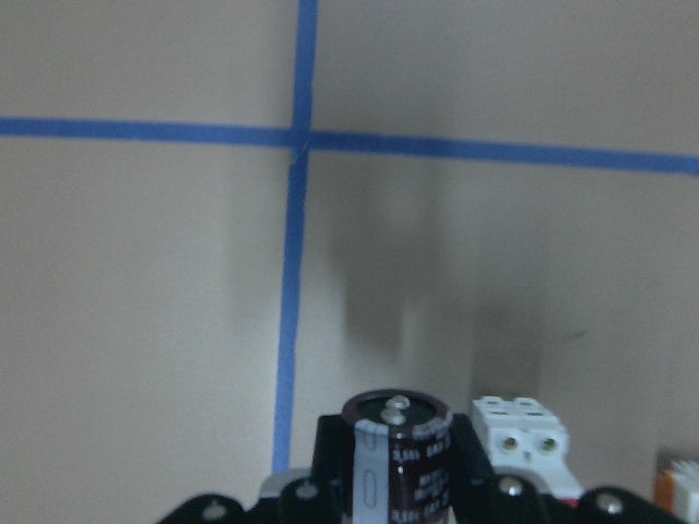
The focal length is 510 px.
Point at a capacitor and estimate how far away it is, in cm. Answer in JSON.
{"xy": [401, 439], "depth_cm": 13.3}
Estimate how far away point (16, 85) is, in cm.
24.6
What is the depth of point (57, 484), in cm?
26.4
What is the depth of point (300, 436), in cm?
25.8
